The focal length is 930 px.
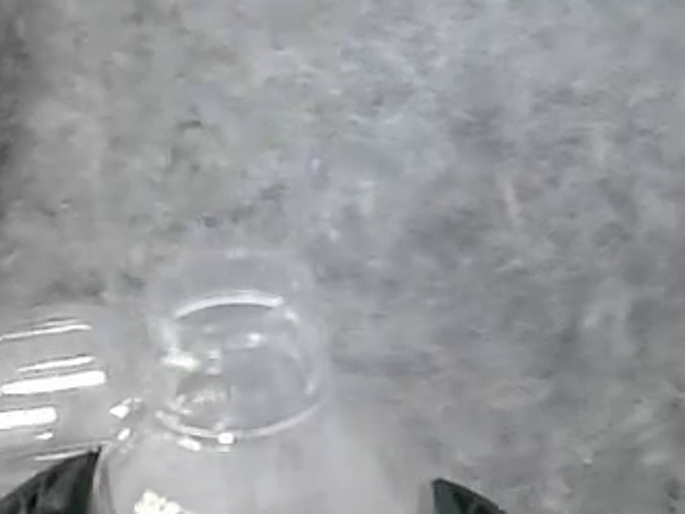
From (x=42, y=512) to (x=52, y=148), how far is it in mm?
152

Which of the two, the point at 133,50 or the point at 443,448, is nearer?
the point at 443,448

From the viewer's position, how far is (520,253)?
23.3 cm

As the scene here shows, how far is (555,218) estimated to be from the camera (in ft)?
0.77

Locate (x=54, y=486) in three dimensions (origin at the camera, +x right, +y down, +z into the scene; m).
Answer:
(-0.038, 0.031, 0.120)

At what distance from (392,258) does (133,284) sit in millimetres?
66

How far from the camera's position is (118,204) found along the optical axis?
24.1 centimetres

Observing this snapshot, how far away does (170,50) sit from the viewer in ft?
0.83

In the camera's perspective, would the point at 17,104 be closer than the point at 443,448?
No

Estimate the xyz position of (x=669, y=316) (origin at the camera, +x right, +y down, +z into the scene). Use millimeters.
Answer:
(76, 14, 228)

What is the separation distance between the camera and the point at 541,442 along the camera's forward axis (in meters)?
0.22

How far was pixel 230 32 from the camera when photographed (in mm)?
253

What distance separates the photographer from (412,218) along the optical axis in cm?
23.7

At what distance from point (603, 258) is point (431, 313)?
0.140ft

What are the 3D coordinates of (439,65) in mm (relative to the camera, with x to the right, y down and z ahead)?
(24, -48, 248)

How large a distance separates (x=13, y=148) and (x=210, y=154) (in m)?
0.05

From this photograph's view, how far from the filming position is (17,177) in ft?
0.80

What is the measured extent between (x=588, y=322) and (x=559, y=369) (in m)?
0.01

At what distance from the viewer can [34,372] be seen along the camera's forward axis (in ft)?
0.75

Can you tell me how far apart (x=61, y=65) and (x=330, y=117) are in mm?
75

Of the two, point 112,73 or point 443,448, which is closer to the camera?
point 443,448
